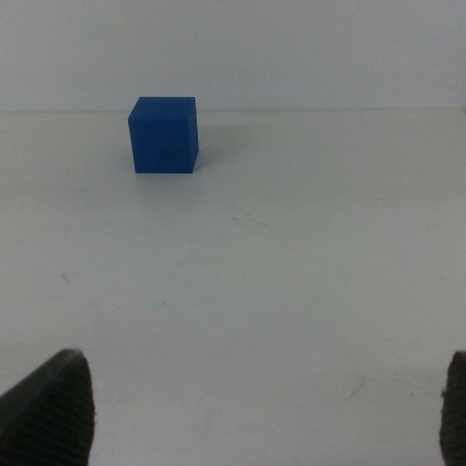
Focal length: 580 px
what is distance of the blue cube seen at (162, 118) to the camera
0.489m.
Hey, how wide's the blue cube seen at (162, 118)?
0.057m.
